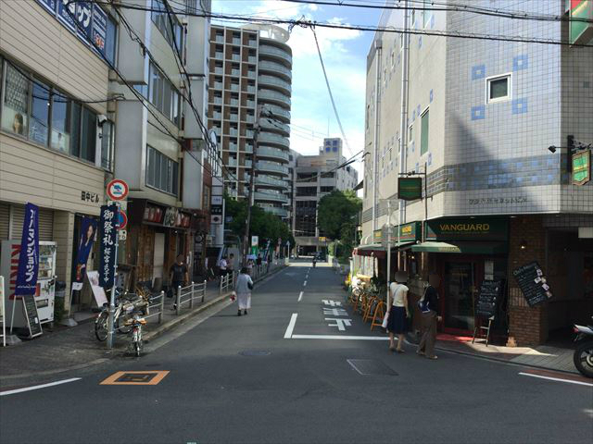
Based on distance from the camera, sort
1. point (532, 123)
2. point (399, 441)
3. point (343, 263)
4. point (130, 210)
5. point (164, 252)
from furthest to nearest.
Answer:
point (343, 263)
point (164, 252)
point (130, 210)
point (532, 123)
point (399, 441)

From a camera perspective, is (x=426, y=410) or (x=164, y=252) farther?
(x=164, y=252)

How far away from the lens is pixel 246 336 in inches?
472

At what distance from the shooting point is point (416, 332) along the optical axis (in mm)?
13469

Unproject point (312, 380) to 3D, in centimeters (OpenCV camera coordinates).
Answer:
(26, 253, 768)

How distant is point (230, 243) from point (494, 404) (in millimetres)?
48031

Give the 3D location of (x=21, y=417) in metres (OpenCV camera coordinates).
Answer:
(-3.23, 2.30, 5.68)

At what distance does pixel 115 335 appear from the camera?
1123 centimetres

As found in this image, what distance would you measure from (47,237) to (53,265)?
187cm

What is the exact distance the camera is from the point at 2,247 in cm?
1059

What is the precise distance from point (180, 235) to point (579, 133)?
2096 cm

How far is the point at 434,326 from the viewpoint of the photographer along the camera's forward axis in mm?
10227

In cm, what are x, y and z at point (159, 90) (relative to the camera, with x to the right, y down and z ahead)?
(-594, -573, 2098)

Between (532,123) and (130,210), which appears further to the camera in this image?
(130,210)

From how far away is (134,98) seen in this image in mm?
16641

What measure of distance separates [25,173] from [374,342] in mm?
9256

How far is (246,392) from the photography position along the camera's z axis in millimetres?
6891

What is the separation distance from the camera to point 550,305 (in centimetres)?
1305

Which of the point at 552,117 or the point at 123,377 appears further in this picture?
the point at 552,117

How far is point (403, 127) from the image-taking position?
1694 cm

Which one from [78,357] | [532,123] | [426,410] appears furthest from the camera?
[532,123]

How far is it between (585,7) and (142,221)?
15489mm

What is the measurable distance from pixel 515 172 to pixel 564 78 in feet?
7.49
